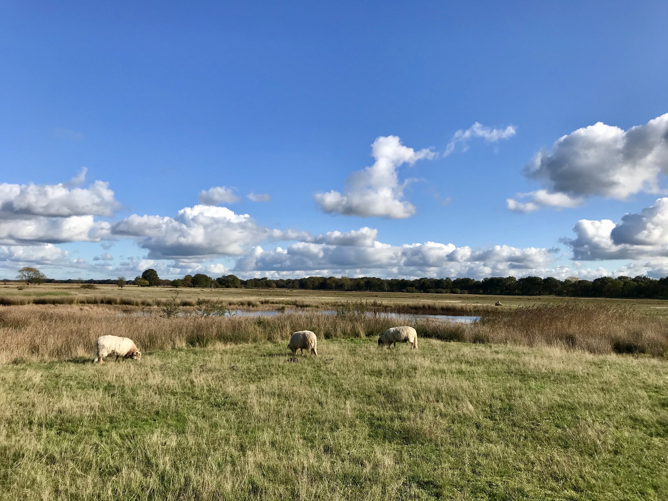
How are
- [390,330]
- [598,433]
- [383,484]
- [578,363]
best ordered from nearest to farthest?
[383,484], [598,433], [578,363], [390,330]

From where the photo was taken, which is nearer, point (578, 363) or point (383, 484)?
point (383, 484)

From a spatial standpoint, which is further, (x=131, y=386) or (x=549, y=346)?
(x=549, y=346)

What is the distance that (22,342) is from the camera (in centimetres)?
1453

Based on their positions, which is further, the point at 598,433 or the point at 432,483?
the point at 598,433

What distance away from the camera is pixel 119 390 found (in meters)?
9.38

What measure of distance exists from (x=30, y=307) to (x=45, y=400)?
3078 cm

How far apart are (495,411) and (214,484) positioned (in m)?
5.92

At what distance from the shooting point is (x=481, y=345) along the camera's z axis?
18.5 m

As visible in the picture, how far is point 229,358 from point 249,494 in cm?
975

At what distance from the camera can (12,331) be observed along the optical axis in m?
15.3

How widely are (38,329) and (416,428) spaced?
17327 millimetres

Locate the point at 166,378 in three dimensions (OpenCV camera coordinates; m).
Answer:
(-4.71, 3.61, 10.34)

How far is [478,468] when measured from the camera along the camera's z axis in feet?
17.7

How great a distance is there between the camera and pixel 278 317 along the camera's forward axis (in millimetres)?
23750

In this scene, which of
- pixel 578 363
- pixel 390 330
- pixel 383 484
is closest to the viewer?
pixel 383 484

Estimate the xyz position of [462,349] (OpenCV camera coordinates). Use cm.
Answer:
(573, 438, 1633)

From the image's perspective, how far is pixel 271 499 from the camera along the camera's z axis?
14.9 feet

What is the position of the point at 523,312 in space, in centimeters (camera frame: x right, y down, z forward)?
(1221, 399, 2375)

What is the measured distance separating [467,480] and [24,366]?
46.2 ft

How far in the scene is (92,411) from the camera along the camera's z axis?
7707 mm

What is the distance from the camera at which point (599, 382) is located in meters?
10.3

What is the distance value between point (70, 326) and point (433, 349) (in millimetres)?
17157
